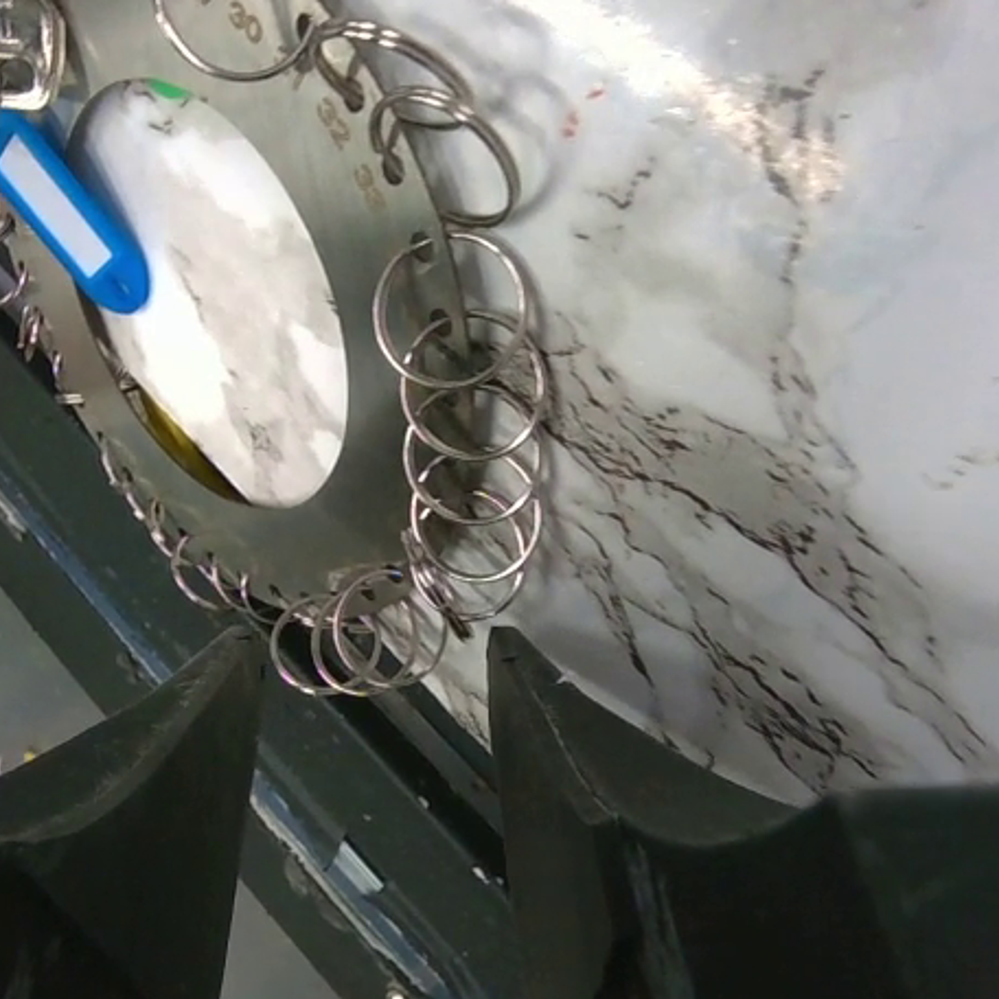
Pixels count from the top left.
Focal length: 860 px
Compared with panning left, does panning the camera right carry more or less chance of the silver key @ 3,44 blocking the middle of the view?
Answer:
less
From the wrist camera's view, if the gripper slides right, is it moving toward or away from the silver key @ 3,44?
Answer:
away from
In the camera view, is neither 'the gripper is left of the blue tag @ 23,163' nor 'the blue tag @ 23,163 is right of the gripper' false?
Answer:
no
